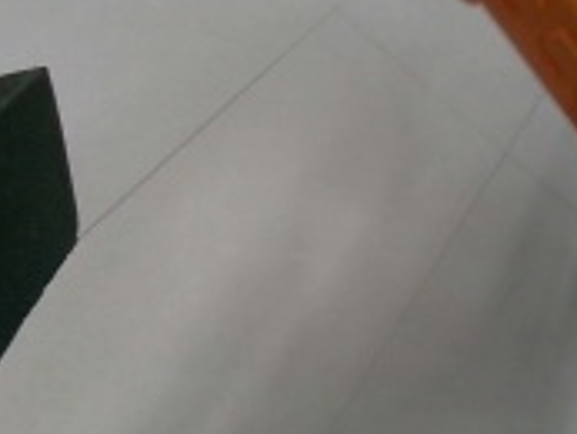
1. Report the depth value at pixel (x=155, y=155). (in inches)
9.4 inches
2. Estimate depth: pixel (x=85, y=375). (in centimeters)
20.4 centimeters
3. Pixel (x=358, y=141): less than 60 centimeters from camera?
Yes
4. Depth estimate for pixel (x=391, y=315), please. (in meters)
0.240 meters
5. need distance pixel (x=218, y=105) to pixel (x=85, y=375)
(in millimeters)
99 millimeters
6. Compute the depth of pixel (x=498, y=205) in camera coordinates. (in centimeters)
27.6 centimeters
